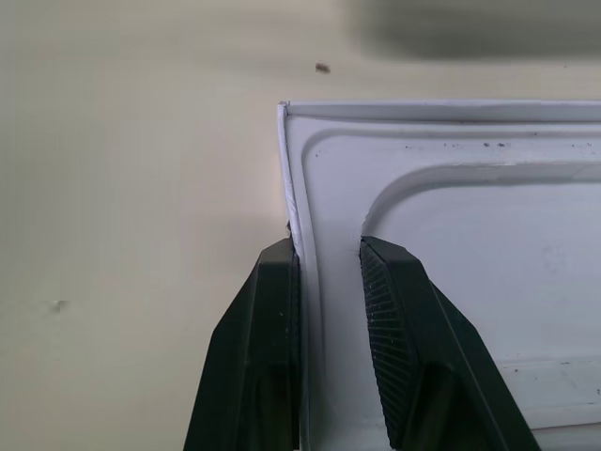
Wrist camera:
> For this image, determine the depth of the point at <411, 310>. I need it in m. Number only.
0.066
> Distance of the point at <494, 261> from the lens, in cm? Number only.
10.9
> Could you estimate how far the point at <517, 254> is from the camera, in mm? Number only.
111
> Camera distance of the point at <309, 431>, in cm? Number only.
7.8
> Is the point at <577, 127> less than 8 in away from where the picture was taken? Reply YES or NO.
YES
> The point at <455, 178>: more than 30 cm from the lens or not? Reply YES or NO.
NO
